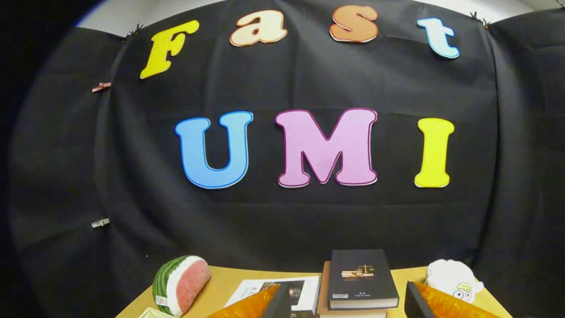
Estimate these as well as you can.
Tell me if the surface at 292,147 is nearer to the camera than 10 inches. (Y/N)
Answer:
N.
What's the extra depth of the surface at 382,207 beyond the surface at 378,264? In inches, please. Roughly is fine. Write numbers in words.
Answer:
Nine inches.
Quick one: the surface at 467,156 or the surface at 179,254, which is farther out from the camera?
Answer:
The surface at 179,254.
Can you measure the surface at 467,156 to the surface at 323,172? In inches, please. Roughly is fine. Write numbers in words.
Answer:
Twenty-four inches.
